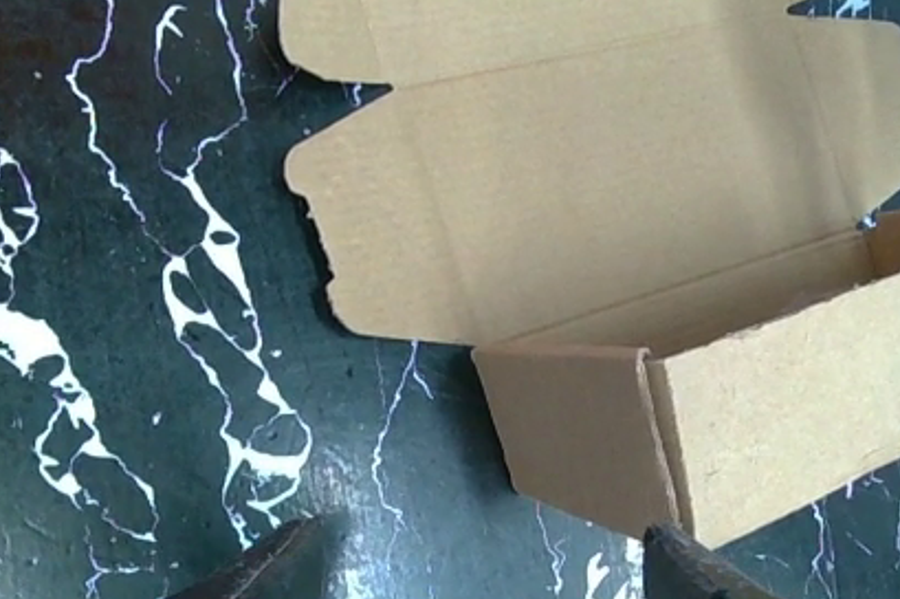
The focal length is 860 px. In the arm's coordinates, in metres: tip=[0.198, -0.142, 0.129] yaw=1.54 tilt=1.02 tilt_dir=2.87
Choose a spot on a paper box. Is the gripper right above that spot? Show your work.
Paper box: at (617, 168)
Spot straight below the gripper: (339, 530)
Offset right in the picture ≈ 0.095 m
Offset up in the picture ≈ 0.130 m
Picture right, in the arm's axes = (cos(yaw), sin(yaw)) = (cos(1.54), sin(1.54)) = (0.031, 1.000)
Picture up, in the arm's axes = (-sin(yaw), cos(yaw)) = (-1.000, 0.031)
Move = offset right * picture right + offset up * picture up = 0.095 * (0.031, 1.000) + 0.130 * (-1.000, 0.031) = (-0.127, 0.099) m
New position = tip + move = (0.198, -0.142) + (-0.127, 0.099) = (0.071, -0.043) m
Distance to move = sqrt((-0.127)^2 + 0.099^2) = 0.161 m
Lined up (within 0.02 m)? 0.161 >= 0.02, so no
